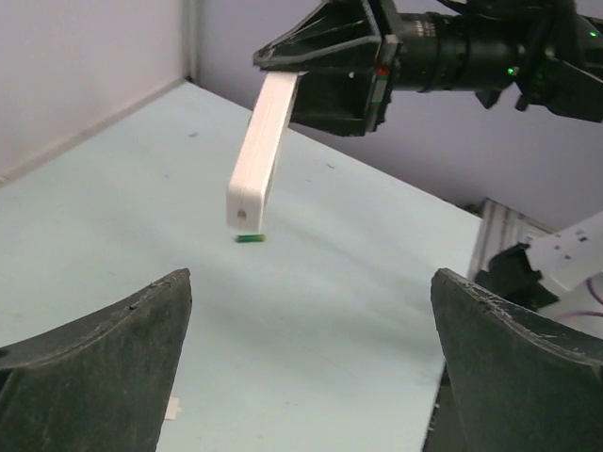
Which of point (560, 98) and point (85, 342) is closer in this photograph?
point (85, 342)

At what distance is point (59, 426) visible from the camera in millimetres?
73

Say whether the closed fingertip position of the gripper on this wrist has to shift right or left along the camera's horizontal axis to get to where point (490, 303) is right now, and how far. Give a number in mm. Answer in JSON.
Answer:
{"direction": "right", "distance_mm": 46}

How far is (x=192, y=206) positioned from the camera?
0.676 m

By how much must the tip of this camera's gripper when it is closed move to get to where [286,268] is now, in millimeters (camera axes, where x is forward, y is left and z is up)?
(477, 26, -47)

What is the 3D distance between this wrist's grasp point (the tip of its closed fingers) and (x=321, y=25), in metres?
0.204

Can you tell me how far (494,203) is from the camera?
0.823m

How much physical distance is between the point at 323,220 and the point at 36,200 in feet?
1.487

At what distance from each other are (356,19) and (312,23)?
0.031 metres

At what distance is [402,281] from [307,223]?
185 millimetres

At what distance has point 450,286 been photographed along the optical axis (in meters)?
0.127

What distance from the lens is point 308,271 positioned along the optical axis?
629 mm

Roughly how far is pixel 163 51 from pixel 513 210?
0.807 meters

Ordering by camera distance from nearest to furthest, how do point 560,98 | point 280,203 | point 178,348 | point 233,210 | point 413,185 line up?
point 178,348 < point 233,210 < point 560,98 < point 280,203 < point 413,185

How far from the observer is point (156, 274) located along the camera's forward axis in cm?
57.9

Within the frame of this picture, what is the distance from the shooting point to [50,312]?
0.518 m

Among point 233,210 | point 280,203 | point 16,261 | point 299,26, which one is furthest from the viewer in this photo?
point 280,203

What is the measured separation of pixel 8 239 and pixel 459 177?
0.791 m

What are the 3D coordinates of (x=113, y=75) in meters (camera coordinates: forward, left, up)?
(0.773, 0.354, 0.284)

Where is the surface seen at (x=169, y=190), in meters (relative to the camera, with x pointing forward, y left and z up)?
(0.691, 0.222, 0.060)

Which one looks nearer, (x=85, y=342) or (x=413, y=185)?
(x=85, y=342)

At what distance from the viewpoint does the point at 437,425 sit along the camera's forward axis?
50.3cm

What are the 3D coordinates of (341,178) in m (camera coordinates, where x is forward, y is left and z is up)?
(0.794, -0.079, 0.093)

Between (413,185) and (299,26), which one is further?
(413,185)

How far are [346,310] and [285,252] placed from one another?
0.132 m

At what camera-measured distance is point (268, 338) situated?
544 mm

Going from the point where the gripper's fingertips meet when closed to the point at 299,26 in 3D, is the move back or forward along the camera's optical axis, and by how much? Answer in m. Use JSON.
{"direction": "forward", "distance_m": 0.126}
